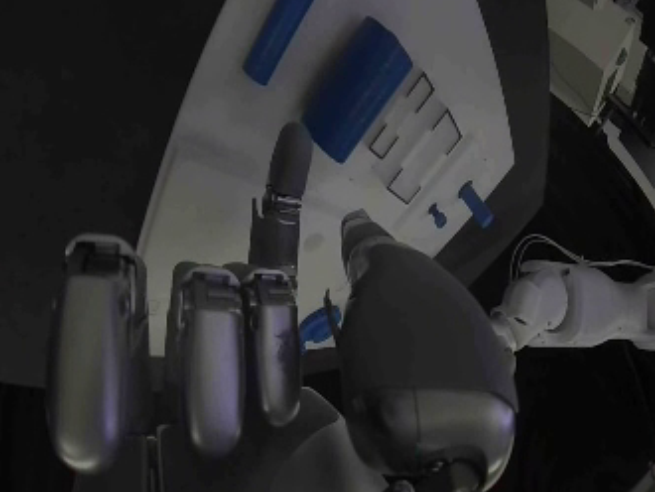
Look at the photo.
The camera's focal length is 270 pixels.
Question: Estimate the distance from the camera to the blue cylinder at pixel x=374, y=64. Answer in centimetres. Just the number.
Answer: 11.6

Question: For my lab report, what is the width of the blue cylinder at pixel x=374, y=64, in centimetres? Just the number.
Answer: 3.1

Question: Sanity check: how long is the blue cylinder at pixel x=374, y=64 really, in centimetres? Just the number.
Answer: 5.9

